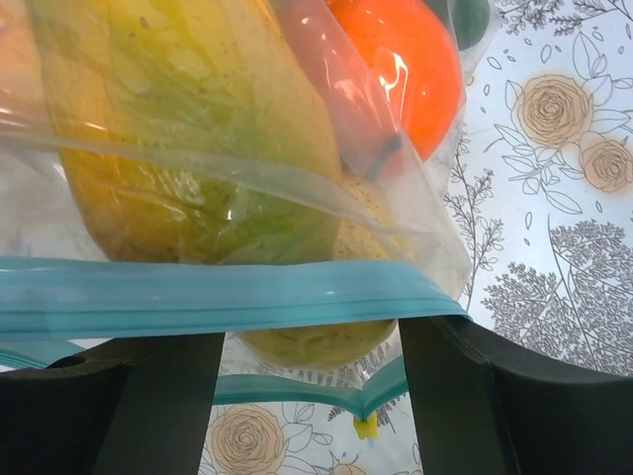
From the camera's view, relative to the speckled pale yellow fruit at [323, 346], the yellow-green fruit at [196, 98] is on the left.
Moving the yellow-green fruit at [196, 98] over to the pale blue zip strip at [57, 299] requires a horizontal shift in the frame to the left.
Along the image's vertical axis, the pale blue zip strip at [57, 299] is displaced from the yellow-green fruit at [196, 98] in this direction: down.
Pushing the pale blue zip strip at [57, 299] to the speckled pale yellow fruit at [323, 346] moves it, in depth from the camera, farther
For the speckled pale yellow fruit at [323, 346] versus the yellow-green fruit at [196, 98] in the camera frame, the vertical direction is down.
